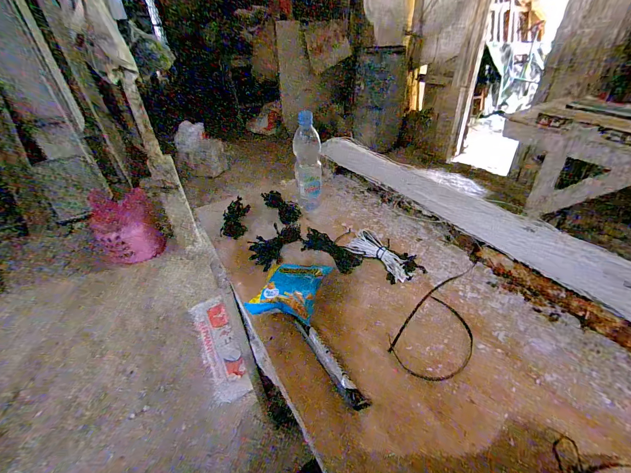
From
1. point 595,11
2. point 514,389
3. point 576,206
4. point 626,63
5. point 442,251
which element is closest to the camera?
point 514,389

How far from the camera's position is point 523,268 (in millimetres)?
513

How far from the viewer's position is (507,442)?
348 mm

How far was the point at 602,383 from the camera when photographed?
1.294 ft

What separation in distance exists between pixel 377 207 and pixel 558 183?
0.977 m

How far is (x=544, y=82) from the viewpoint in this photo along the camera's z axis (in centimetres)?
196.4

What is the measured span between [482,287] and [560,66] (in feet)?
6.993

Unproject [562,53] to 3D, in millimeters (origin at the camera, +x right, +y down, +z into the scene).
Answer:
(1534, -1138, 1807)

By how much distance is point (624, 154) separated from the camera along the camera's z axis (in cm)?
102.4

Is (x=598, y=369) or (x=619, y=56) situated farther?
(x=619, y=56)

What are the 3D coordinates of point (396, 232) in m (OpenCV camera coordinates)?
(0.191, -0.010, 0.683)

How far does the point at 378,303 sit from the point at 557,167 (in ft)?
3.914

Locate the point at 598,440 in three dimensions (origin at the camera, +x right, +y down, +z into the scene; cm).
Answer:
(33.5, 24.1, 34.4)

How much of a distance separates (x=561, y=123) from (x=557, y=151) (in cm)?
10.7

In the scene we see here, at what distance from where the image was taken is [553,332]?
45.7 centimetres

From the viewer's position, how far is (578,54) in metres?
1.714

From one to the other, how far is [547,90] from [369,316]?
2.311 m

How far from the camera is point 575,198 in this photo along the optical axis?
3.865ft

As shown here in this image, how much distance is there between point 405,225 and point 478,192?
201.7cm

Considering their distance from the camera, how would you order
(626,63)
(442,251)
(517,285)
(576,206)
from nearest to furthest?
(517,285) < (442,251) < (576,206) < (626,63)

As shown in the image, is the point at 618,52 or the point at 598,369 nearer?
the point at 598,369

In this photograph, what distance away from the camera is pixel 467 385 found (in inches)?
15.89

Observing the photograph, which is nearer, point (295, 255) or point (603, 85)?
point (295, 255)
